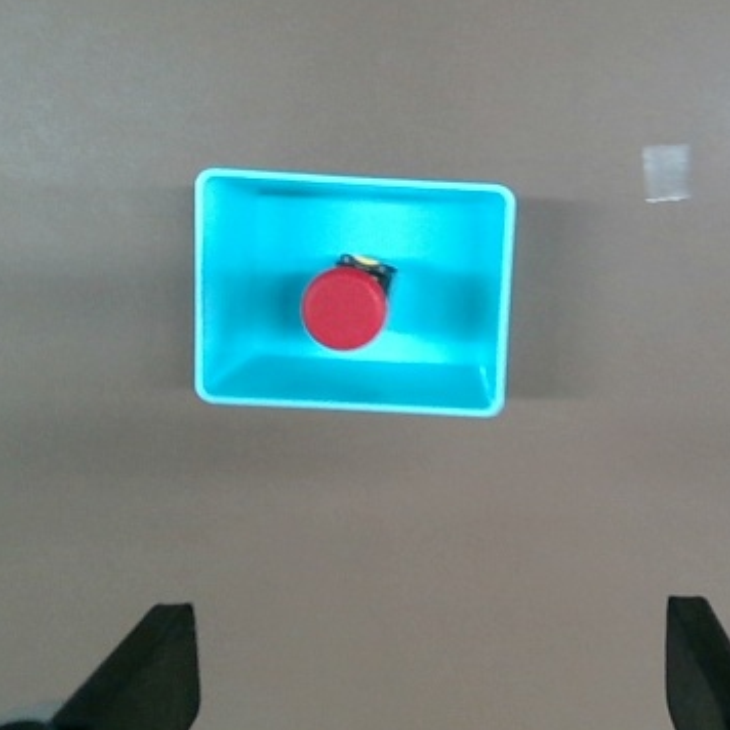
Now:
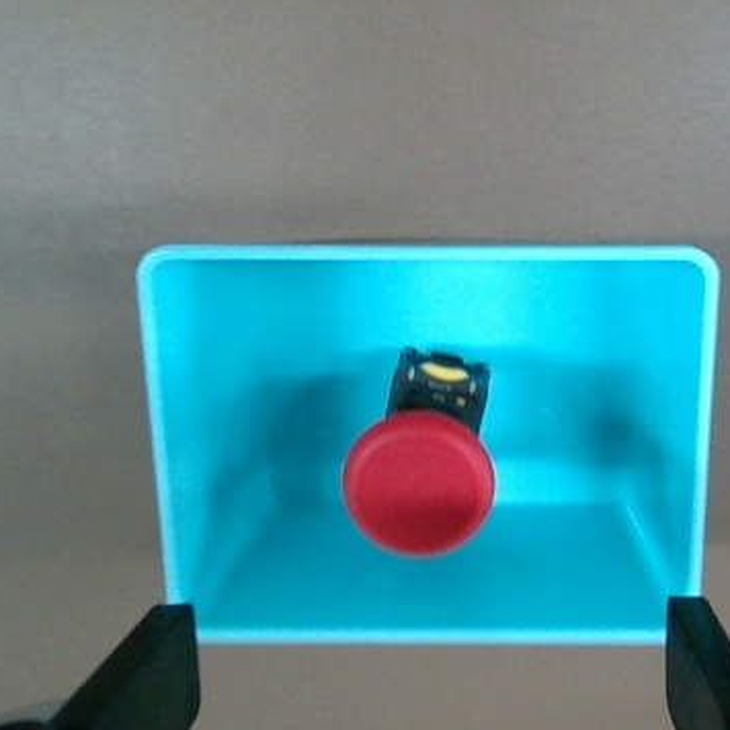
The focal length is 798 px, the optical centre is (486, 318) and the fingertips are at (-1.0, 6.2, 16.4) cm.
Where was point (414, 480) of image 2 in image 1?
[340, 304]
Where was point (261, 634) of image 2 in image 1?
[248, 400]
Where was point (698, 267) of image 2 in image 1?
[502, 197]
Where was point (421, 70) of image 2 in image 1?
[365, 87]
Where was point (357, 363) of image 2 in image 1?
[314, 265]
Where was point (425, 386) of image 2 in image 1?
[352, 266]
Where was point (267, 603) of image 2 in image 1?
[253, 387]
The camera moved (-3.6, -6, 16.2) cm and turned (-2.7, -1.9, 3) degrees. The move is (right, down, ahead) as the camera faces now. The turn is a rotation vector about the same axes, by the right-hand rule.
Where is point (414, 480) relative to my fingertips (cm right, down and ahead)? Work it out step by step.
In image 1: (340, 304)
Lens distortion: small
Without the rotation = (340, 304) rotated by (2.7, 1.9, -3) degrees = (365, 273)
Shift in y = 273 - 480 = -207 px
Pixels from centre = 273 - 318 = -45 px
Depth = (focal length * move down - pixels from centre * move ahead) / shift = (798 * (-6) - (-45) * 16.2) / (-207) = (-4788 - (-729)) / (-207) = -4059 / (-207) = 19.6 cm
Right of the camera = (x - centre x) * depth / focal length = (414 - 486) * 19.6 / 798 = -1.8 cm
Down from the camera = (y - centre y) * depth / focal length = (480 - 318) * 19.6 / 798 = 4.0 cm
Offset = (right, down, depth) - fingertips = (-1.8, 4.0, 19.6) - (-1.0, 6.2, 16.4) = (-0.8, -2.2, 3.2) cm
Would the fingertips close on that exact spot? no
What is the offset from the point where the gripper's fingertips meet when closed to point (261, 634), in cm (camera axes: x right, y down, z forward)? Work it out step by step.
In image 1: (248, 400)
Lens distortion: small
Without the rotation = (248, 400) rotated by (2.7, 1.9, -3) degrees = (281, 373)
Shift in y = 373 - 634 = -261 px
Pixels from centre = 373 - 318 = 55 px
Depth = (focal length * move down - pixels from centre * move ahead) / shift = (798 * (-6) - 55 * 16.2) / (-261) = (-4788 - 891) / (-261) = -5679 / (-261) = 21.8 cm
Right of the camera = (x - centre x) * depth / focal length = (261 - 486) * 21.8 / 798 = -6.1 cm
Down from the camera = (y - centre y) * depth / focal length = (634 - 318) * 21.8 / 798 = 8.6 cm
Offset = (right, down, depth) - fingertips = (-6.1, 8.6, 21.8) - (-1.0, 6.2, 16.4) = (-5.1, 2.4, 5.4) cm
Would the fingertips close on that exact spot? no
